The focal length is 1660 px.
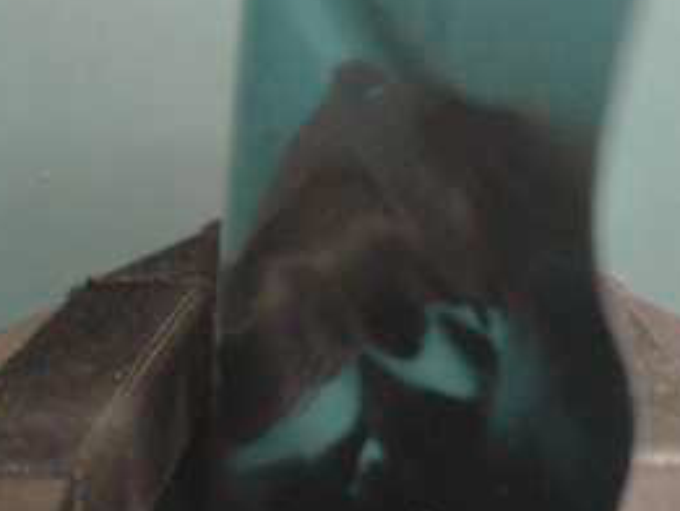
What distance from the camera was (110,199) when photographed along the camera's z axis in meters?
0.20

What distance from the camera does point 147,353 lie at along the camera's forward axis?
4.48 inches

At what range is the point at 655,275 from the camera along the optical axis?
20.7 centimetres

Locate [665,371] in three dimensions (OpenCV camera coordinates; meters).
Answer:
(0.022, 0.008, 0.112)

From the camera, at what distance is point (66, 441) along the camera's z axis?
3.93 inches

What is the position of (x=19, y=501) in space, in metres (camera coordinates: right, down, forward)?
(-0.018, 0.014, 0.093)

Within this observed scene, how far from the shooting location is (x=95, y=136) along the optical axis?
0.658ft

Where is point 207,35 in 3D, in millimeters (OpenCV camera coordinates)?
(-17, -28, 210)

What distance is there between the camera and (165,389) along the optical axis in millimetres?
116

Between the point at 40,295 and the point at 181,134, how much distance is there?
2.8 centimetres

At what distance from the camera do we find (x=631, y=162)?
0.22 m

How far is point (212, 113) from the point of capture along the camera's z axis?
204 millimetres

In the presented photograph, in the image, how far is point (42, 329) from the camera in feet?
0.39
